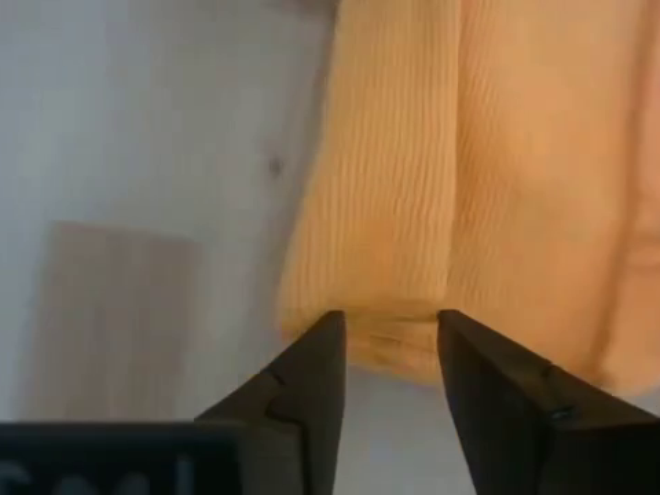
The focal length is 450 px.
Question: Along the gripper's pointing direction, would the orange towel located at (508, 191) lie beyond a 0.02 m advance?
Answer: yep

Question: Sideways and up-down adjustment to point the claw at the orange towel located at (508, 191) in m?
Answer: right: 0.038 m / up: 0.024 m

